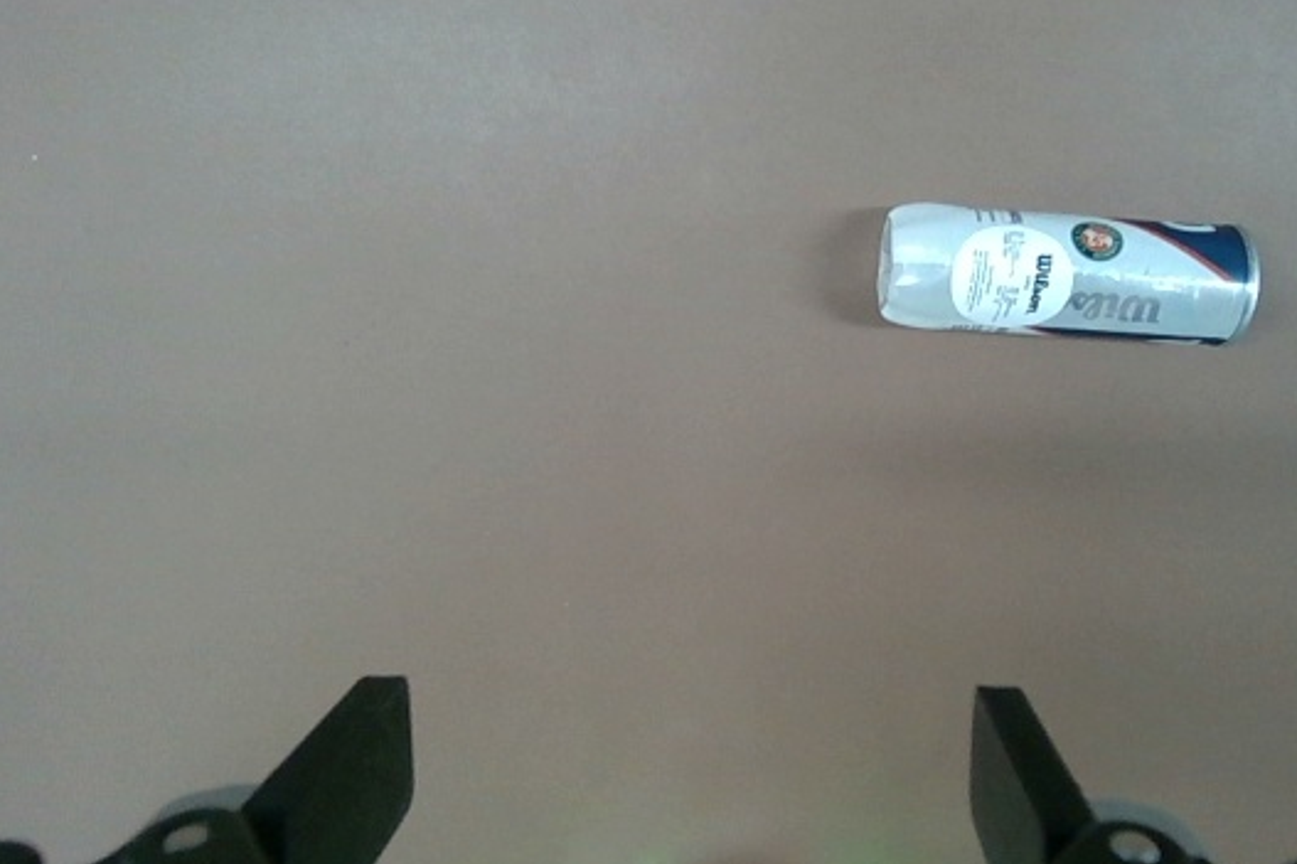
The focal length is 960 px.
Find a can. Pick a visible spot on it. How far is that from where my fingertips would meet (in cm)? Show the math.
Where the fingertips would meet: at (693, 740), depth ≈ 16.4 cm
Can: at (961, 269), depth ≈ 54.7 cm
Forward = object depth - fingertip depth = 54.7 - 16.4 = 38.3 cm
Right of the fingertips ≈ 12.9 cm
Down from the fingertips ≈ -12.6 cm
Distance = sqrt(forward^2 + right^2 + down^2) = sqrt(38.3^2 + 12.9^2 + (-12.6)^2) = 42.3 cm
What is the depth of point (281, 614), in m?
0.684
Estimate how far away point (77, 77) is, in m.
0.605
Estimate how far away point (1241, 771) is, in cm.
69.5
